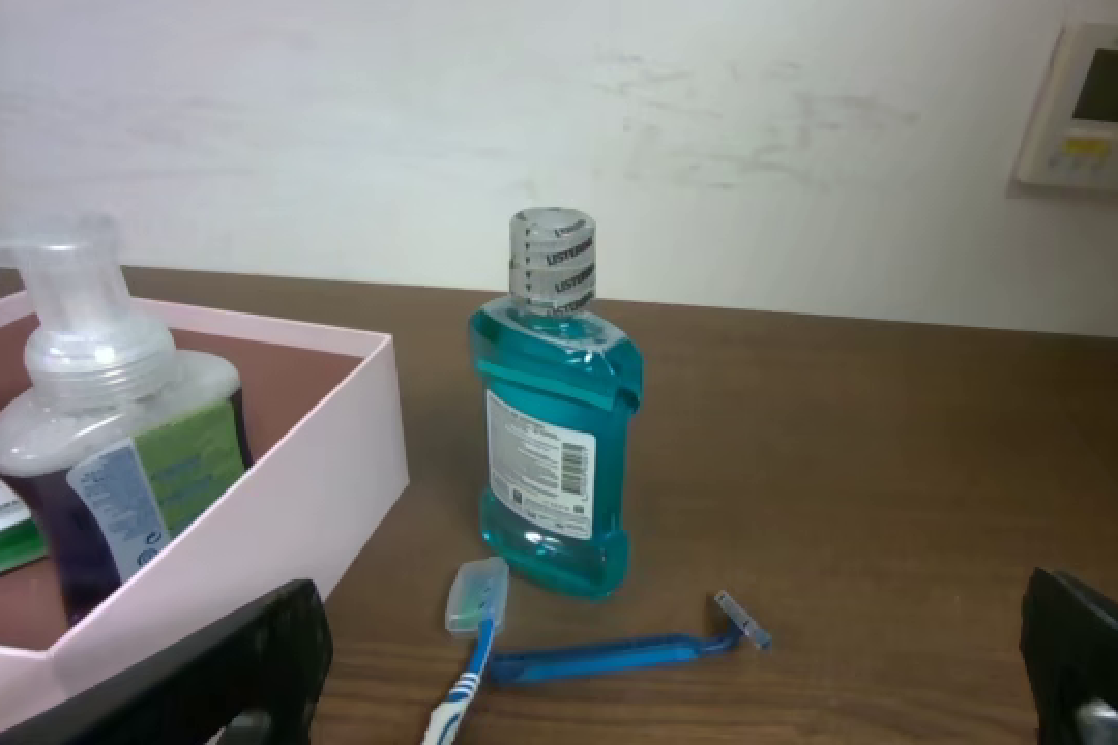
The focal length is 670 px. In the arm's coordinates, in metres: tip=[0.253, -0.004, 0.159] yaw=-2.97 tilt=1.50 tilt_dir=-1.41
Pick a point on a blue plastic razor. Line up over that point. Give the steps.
Blue plastic razor: pixel (516, 669)
Where the gripper would land: below the image
Gap right in the image ≈ -0.041 m
Gap up in the image ≈ 0.112 m
Image right, in the arm's axes = (cos(yaw), sin(yaw)) = (cos(-2.97), sin(-2.97)) = (-0.985, -0.171)
Image up, in the arm's axes = (-sin(yaw), cos(yaw)) = (0.171, -0.985)
Move = gap right × image right + gap up × image up = -0.041 × (-0.985, -0.171) + 0.112 × (0.171, -0.985) = (0.060, -0.103) m
Target = tip + move = (0.253, -0.004) + (0.060, -0.103) = (0.313, -0.107) m
Length of the move = √(0.060² + (-0.103)²) = 0.119 m
Lined up before the move (within 0.02 m)? 0.119 ≥ 0.02, so no
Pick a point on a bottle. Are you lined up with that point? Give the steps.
Bottle: pixel (557, 361)
Where the gripper would land: below the image
Gap right in the image ≈ -0.031 m
Gap up in the image ≈ 0.156 m
Image right, in the arm's axes = (cos(yaw), sin(yaw)) = (cos(-2.97), sin(-2.97)) = (-0.985, -0.171)
Image up, in the arm's axes = (-sin(yaw), cos(yaw)) = (0.171, -0.985)
Move = gap right × image right + gap up × image up = -0.031 × (-0.985, -0.171) + 0.156 × (0.171, -0.985) = (0.057, -0.148) m
Target = tip + move = (0.253, -0.004) + (0.057, -0.148) = (0.310, -0.152) m
Length of the move = √(0.057² + (-0.148)²) = 0.159 m
Lined up (within 0.02 m)? 0.159 ≥ 0.02, so no
